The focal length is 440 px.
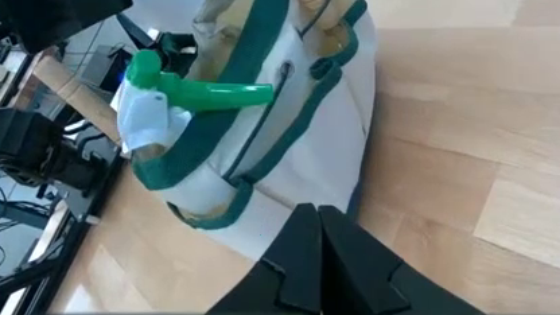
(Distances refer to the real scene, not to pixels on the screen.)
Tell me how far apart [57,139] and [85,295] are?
0.22m

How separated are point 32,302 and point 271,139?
59.4cm

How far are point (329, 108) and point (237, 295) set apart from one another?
19.5 centimetres

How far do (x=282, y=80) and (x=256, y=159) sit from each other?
0.04m

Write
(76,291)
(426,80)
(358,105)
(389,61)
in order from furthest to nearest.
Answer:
1. (76,291)
2. (389,61)
3. (426,80)
4. (358,105)

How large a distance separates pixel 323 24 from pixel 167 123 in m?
0.11

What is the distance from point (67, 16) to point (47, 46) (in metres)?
0.03

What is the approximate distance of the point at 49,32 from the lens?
0.29m

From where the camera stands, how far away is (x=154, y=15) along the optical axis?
49.4 centimetres

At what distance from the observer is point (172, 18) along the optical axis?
501mm

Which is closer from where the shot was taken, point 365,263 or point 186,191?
point 365,263

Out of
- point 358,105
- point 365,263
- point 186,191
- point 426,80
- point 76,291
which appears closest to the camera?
point 365,263

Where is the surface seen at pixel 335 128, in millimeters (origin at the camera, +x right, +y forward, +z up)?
(33, 257, 17)

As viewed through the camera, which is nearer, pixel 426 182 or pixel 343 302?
pixel 343 302

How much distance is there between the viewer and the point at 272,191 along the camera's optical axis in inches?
9.34

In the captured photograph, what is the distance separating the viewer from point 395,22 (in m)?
0.36

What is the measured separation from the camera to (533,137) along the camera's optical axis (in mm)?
248

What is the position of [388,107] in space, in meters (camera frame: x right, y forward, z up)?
(0.083, 0.334, 0.039)

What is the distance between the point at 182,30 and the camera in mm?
520

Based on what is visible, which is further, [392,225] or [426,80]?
[426,80]

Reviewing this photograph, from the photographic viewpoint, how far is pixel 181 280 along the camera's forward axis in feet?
1.42

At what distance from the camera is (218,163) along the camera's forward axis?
0.721 ft

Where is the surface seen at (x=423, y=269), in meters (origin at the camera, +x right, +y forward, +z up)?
(0.086, 0.264, -0.068)
